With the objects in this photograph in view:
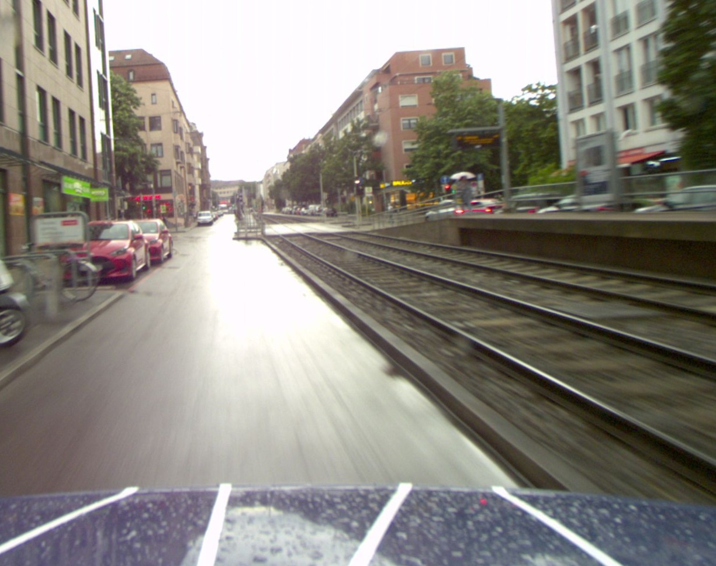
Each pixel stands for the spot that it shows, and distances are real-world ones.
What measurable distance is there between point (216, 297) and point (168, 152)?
178 feet

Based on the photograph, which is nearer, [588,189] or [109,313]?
[109,313]

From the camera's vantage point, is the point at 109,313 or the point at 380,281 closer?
the point at 109,313

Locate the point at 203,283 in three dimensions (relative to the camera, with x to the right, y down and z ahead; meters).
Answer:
(-3.82, 0.03, 12.45)

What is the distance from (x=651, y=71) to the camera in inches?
1115

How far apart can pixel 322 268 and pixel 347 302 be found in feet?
21.3

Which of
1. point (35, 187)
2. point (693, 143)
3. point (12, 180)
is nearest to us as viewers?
point (12, 180)

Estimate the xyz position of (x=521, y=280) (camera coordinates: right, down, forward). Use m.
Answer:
(2.92, -0.12, 11.46)

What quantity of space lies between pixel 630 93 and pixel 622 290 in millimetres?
22925

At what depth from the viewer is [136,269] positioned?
40.0 feet

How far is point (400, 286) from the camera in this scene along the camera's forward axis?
1190 centimetres

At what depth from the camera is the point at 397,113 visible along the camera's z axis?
65.3m

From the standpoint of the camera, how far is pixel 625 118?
3044cm

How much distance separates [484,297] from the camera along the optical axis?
379 inches

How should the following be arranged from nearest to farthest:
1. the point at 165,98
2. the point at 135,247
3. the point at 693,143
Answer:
the point at 135,247 < the point at 693,143 < the point at 165,98

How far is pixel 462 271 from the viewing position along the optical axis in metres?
13.9

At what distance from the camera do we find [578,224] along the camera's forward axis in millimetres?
13616

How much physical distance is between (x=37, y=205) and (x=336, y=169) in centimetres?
5412

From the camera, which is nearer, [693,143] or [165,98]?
[693,143]

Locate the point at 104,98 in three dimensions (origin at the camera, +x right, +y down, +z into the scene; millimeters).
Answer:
(-13657, -9860, 25550)

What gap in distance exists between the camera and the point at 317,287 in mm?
10307

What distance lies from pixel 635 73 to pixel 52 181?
27777 millimetres

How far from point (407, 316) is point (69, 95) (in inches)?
714
